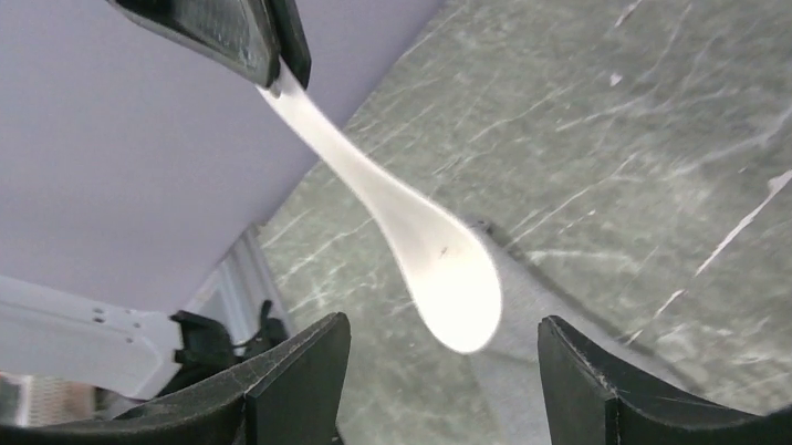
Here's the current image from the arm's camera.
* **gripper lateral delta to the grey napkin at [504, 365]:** 0.038 meters to the right
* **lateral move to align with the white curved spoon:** 0.003 meters to the left
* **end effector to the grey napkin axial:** 0.100 meters
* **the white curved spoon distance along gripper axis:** 0.035 meters
